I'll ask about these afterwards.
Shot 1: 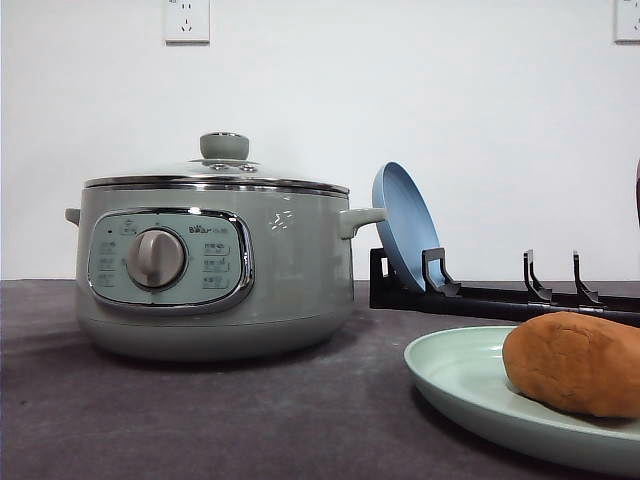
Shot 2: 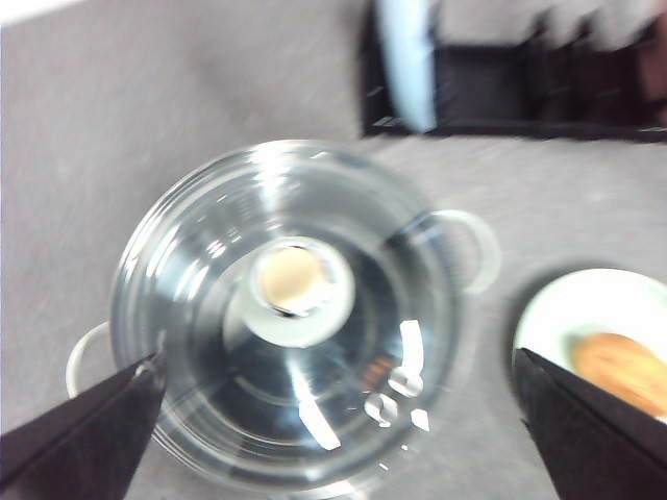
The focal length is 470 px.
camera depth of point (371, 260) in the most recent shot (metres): 0.438
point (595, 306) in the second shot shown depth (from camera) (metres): 0.490
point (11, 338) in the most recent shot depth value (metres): 0.441
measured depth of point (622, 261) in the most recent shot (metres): 0.509
